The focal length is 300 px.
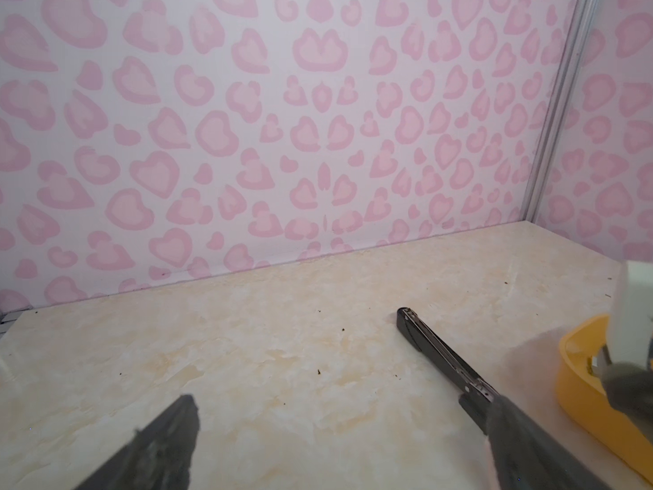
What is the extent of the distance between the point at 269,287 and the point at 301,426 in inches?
10.57

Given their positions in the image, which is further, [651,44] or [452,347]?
[651,44]

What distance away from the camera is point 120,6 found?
17.20 inches

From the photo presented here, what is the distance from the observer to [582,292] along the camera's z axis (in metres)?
0.523

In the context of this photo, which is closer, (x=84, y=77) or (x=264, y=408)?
(x=264, y=408)

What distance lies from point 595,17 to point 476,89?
0.974 feet

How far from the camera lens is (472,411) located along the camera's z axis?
33.1cm

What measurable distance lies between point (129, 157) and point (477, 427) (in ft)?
2.020

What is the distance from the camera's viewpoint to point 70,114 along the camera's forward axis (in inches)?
18.36

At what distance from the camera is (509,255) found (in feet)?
2.093

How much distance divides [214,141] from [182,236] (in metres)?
0.178

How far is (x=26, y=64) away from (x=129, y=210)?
0.727ft

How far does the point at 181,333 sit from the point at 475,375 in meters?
0.412

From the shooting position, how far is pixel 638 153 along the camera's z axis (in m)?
0.595

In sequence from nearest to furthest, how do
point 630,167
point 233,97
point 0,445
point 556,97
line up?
point 0,445 < point 233,97 < point 630,167 < point 556,97

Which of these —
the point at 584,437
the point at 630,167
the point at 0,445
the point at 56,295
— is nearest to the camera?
the point at 584,437

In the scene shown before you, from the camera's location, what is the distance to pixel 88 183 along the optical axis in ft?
1.662

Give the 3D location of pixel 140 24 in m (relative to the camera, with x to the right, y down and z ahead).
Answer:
(-0.273, -0.305, 0.451)

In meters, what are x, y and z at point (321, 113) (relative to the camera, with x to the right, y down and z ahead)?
(-0.008, -0.237, 0.575)

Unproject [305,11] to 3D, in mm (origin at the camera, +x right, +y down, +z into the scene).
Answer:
(-35, -371, 505)

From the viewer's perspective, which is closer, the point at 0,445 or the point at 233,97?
the point at 0,445

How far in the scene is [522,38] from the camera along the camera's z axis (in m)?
0.634

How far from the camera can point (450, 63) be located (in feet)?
2.004
